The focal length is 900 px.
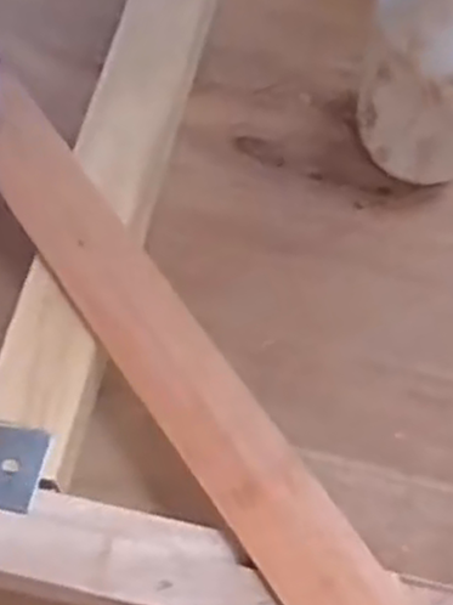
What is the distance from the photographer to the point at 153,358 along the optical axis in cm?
42.4

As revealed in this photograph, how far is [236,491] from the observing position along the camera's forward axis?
1.292 ft

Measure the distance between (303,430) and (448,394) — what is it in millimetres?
81

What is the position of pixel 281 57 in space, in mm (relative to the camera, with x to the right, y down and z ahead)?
(35, -156, 577)

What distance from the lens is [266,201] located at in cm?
52.7

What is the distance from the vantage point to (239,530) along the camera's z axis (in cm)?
38.7

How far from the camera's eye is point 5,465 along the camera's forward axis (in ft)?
1.323

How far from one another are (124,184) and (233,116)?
0.108 metres

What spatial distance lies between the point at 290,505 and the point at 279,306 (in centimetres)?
13.4

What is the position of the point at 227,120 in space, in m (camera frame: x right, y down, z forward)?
(0.001, -0.111, 0.552)

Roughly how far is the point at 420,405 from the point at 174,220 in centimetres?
17.3

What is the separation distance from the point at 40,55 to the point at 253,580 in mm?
347

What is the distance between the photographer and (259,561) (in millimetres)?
381

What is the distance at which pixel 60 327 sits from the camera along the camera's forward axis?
1.439 feet

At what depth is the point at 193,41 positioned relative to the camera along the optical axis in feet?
1.726

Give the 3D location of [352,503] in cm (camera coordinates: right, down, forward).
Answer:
(6.3, 10.0, 44.6)

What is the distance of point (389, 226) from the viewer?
0.520 m

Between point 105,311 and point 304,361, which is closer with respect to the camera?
point 105,311

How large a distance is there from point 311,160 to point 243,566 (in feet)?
0.837
